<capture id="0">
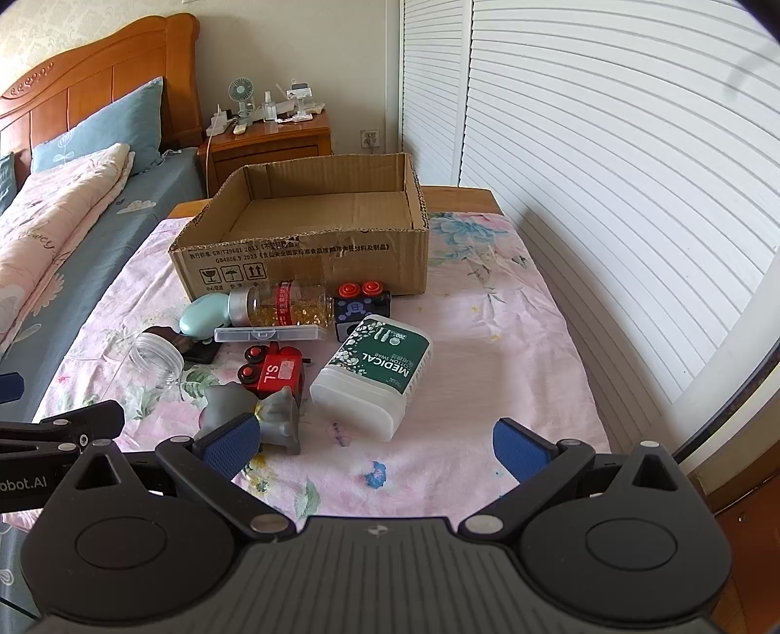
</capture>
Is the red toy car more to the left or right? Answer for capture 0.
Left

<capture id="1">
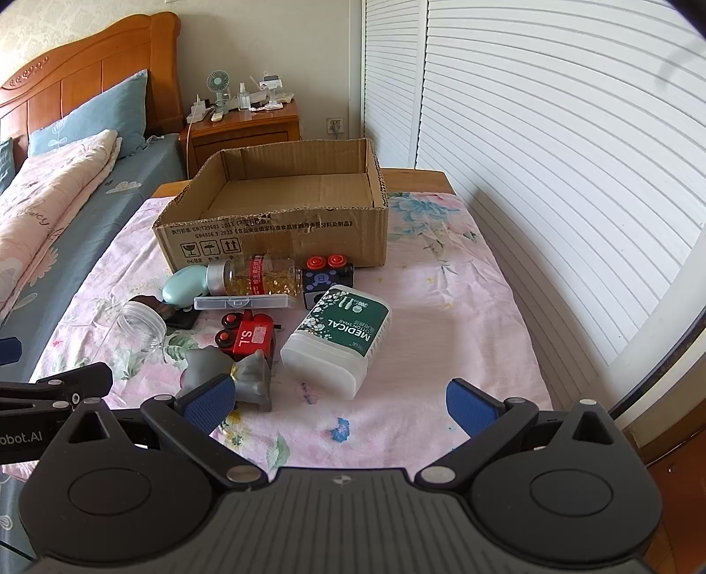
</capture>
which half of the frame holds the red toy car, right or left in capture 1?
Left

